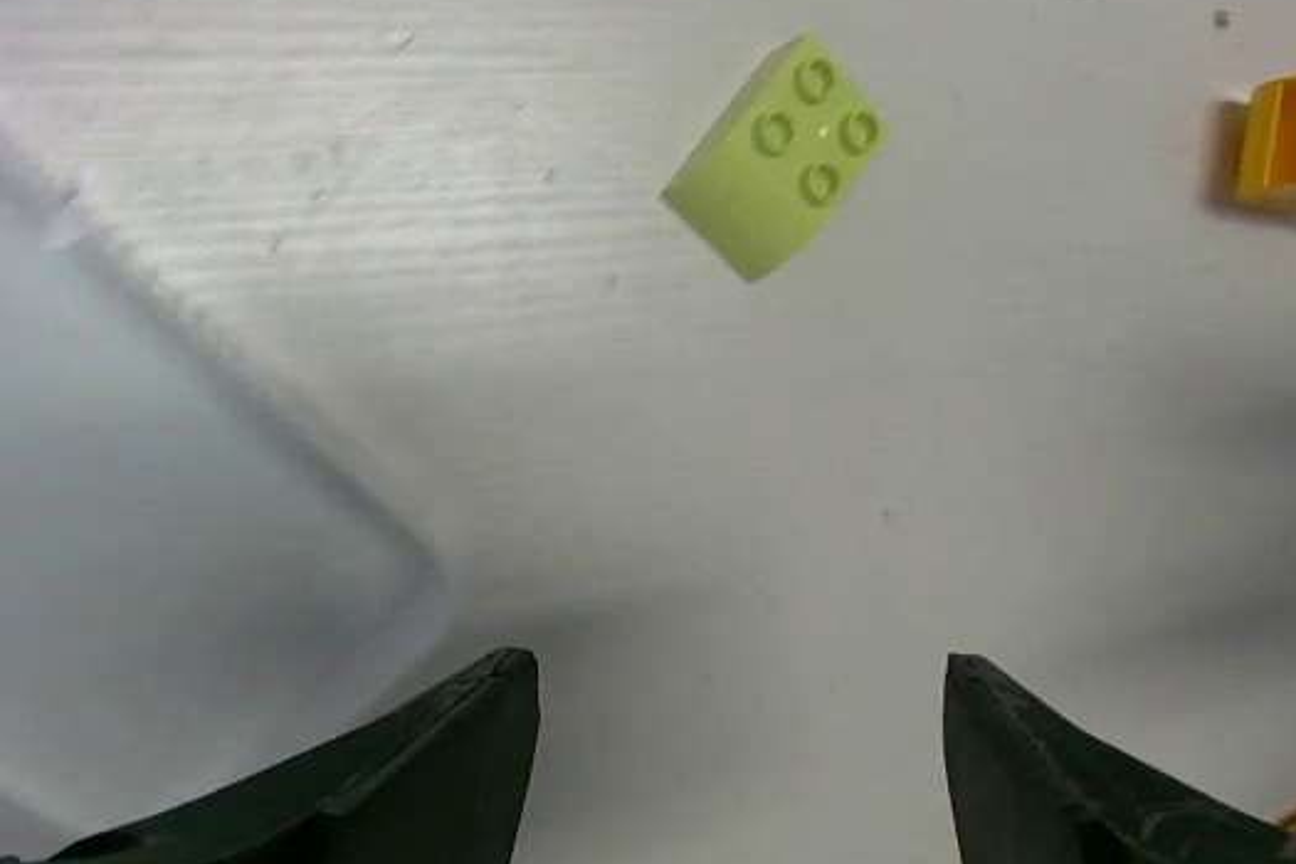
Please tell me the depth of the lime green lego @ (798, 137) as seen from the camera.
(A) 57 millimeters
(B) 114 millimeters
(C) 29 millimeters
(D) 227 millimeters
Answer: D
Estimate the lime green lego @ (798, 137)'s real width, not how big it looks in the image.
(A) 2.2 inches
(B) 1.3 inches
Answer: B
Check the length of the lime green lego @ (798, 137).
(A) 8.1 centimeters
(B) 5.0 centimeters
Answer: B
